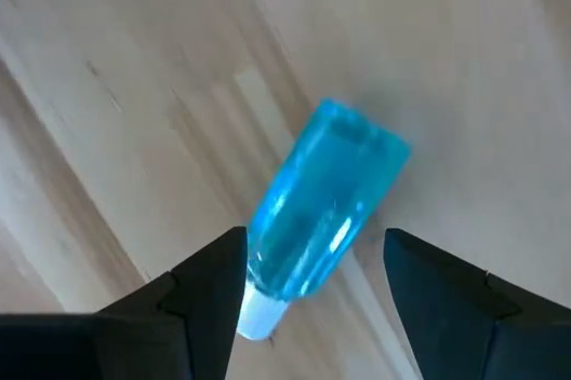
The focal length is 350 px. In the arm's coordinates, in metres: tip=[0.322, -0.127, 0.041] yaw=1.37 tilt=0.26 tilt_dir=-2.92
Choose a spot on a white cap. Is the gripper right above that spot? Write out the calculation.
White cap: pixel (260, 313)
Going straight down, the gripper lands at: (316, 240)
Error right in the image ~ -0.021 m
Error up in the image ~ -0.031 m
Image right, in the arm's axes = (cos(yaw), sin(yaw)) = (cos(1.37), sin(1.37)) = (0.199, 0.980)
Image up, in the arm's axes = (-sin(yaw), cos(yaw)) = (-0.980, 0.199)
Move = error right * image right + error up * image up = -0.021 * (0.199, 0.980) + (-0.031) * (-0.980, 0.199) = (0.026, -0.027) m
Goal = tip + move = (0.322, -0.127) + (0.026, -0.027) = (0.348, -0.154) m
Length of the move = sqrt(0.026**2 + (-0.027)**2) = 0.037 m
Lined up (within 0.02 m)? 0.037 >= 0.02, so no
